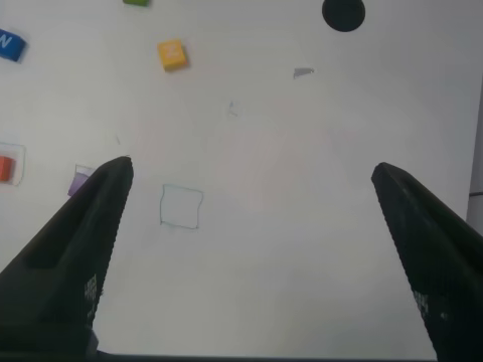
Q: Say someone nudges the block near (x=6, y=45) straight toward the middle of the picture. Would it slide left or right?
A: Right
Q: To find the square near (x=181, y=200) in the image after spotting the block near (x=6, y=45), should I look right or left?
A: Right
